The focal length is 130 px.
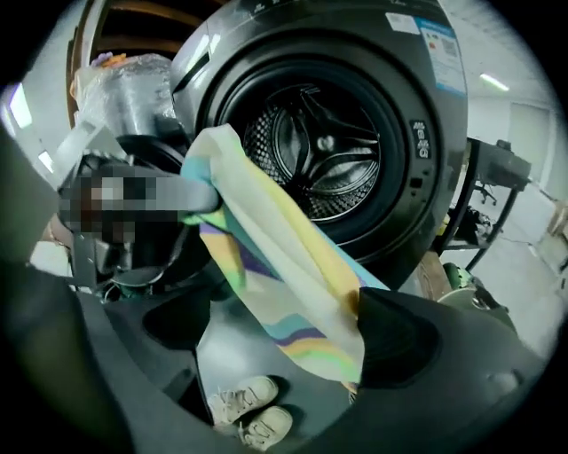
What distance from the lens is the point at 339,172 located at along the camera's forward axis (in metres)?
0.600

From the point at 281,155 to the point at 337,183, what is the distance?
32.2 cm

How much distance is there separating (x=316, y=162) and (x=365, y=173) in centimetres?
23.9

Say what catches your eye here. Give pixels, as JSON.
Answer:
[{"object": "cloth", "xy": [275, 258]}]

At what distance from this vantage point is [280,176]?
71.2cm

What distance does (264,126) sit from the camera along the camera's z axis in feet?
1.657

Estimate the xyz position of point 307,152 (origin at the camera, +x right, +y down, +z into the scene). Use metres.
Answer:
(0.115, -0.333, 0.596)

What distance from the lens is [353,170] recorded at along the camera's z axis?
56.3 centimetres

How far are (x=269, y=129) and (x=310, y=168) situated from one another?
0.276 meters

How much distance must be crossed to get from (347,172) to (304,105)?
363 millimetres

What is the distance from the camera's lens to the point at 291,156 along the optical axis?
25.27 inches

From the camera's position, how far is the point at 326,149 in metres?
0.572

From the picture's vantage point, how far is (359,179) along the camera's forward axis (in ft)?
1.855

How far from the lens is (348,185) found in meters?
0.612

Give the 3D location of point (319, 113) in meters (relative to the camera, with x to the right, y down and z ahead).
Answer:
(0.155, -0.466, 0.467)
